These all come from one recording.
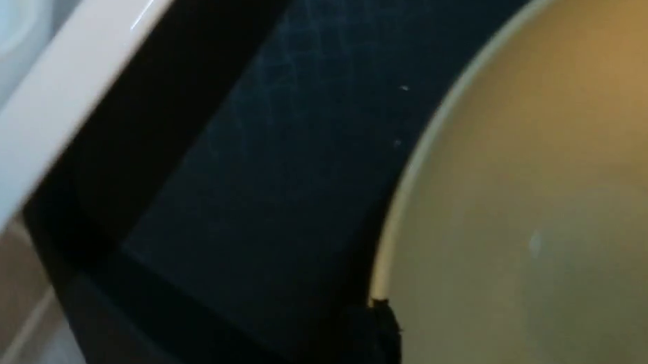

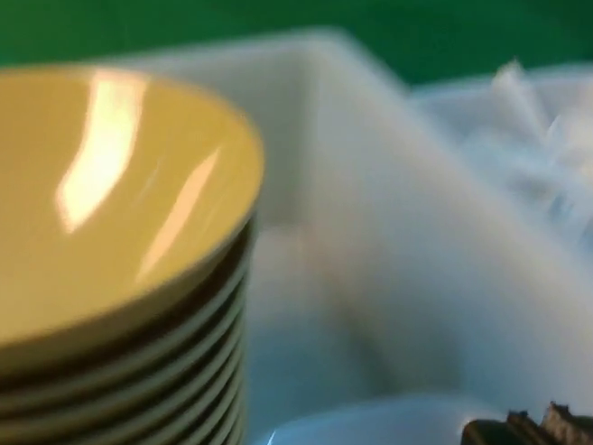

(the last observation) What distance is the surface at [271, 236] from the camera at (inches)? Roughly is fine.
27

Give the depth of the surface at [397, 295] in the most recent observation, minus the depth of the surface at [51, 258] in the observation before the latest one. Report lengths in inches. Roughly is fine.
11

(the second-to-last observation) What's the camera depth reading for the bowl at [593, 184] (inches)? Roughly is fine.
9

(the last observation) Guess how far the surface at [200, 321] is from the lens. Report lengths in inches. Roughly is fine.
11

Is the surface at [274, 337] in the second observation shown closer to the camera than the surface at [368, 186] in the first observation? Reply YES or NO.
NO

